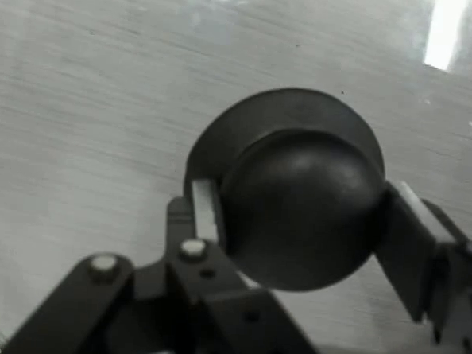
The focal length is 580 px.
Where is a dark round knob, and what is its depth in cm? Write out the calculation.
Position in the image: (303, 187)
Edges: (299, 290), (304, 131)
Size in the image = sqrt((304 - 299)^2 + (290 - 131)^2) = 159 px
Physical size ≈ 4.3 cm
Depth = focal length * physical size / size in the image = 580 * 4.3 / 159 = 15.7 cm
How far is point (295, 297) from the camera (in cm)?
31.7
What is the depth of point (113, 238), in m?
0.291
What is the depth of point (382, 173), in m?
0.158
